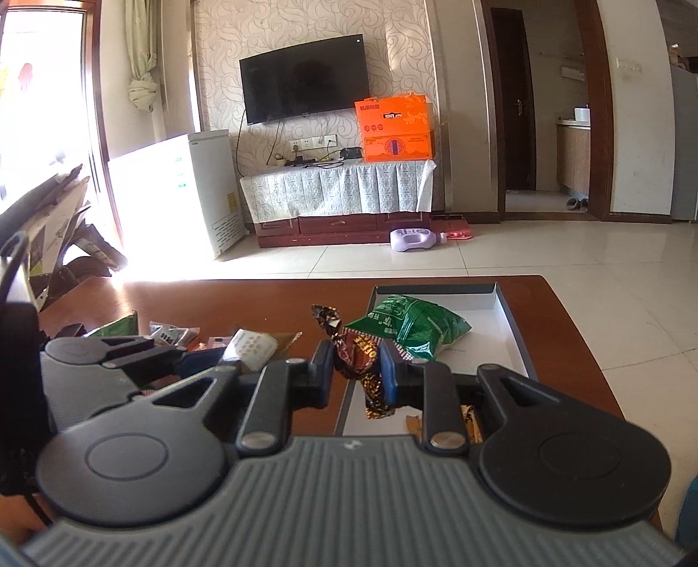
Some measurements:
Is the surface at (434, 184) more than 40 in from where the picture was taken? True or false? true
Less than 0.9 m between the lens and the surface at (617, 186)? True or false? false
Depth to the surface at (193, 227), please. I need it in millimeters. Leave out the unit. 1935
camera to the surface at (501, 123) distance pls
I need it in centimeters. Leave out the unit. 193.1
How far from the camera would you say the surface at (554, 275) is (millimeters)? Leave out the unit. 1396
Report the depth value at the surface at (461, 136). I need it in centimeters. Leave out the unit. 201.3
